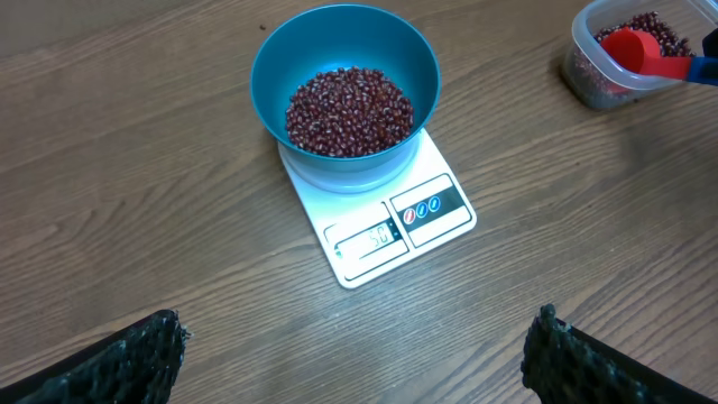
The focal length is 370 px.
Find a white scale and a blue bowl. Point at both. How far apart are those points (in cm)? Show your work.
White scale: pixel (387, 211), depth ≈ 36.3 cm
Blue bowl: pixel (342, 35), depth ≈ 37.1 cm
Gap in the image plane ≈ 18.5 cm
Depth gap = 37.1 - 36.3 = 0.8 cm
Total distance = √(gap in the image plane² + depth gap²) = √(18.5² + 0.8²) = 18.5 cm
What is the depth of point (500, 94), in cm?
43.9
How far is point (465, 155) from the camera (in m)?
0.409
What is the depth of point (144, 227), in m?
0.378
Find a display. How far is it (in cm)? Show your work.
Position in the image: (375, 237)
Edges: (341, 254), (391, 230)
Size in the image = √((391 - 341)² + (254 - 230)²) = 55 px
Actual size ≈ 5.3 cm
Distance from the camera = focal length × actual size / size in the image = 370 × 5.3 / 55 = 35.7 cm
